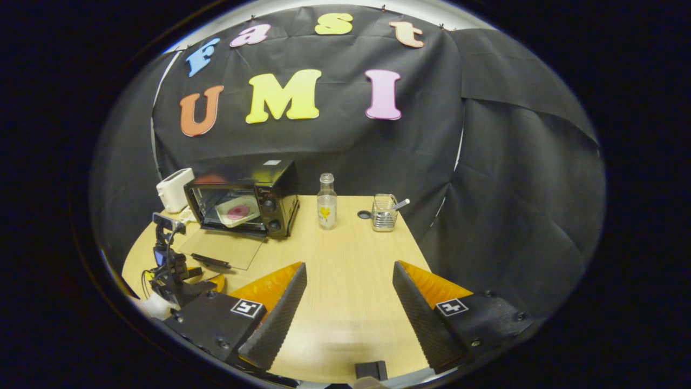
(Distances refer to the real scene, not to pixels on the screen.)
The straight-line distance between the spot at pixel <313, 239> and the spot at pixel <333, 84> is 28.7 inches.
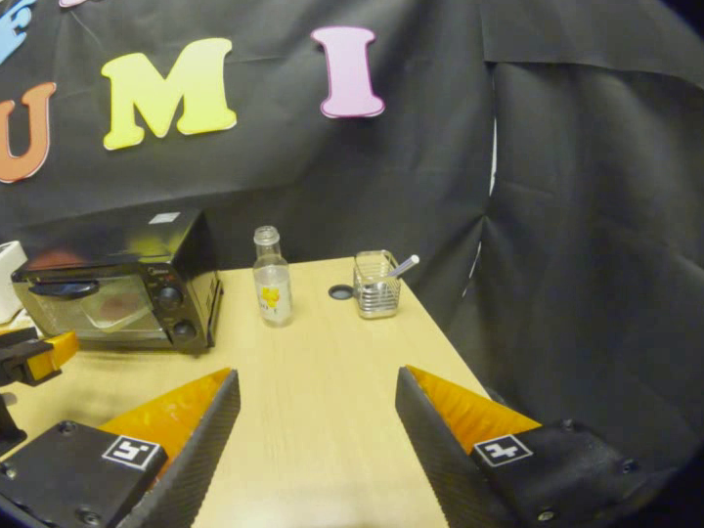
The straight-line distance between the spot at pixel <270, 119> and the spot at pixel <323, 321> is 21.6 inches.
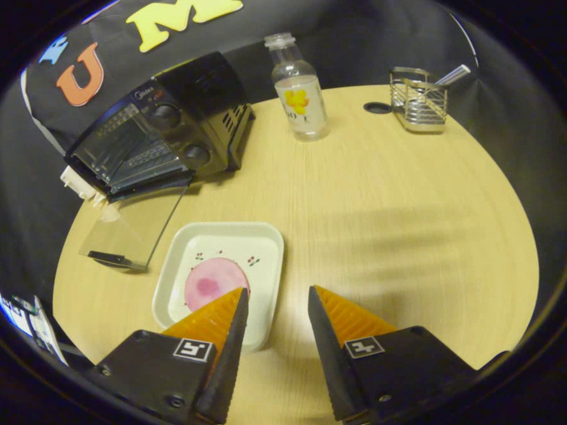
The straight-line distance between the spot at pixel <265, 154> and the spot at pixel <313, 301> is 9.7 inches.
